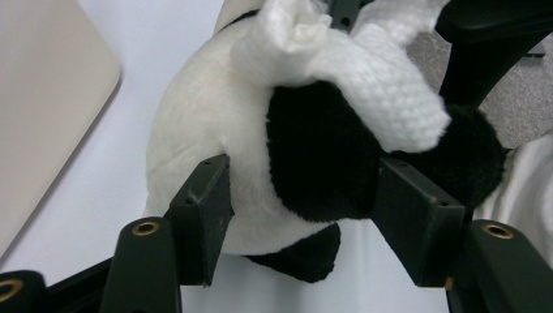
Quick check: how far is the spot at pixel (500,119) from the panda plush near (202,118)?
roughly 124 cm
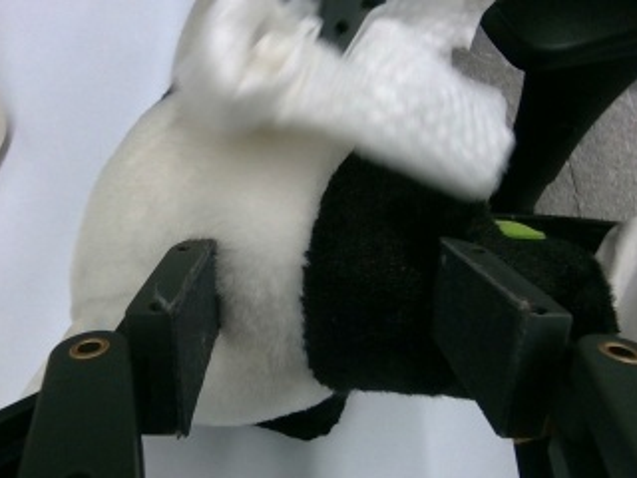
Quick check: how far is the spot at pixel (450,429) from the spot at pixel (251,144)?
roughly 17 cm
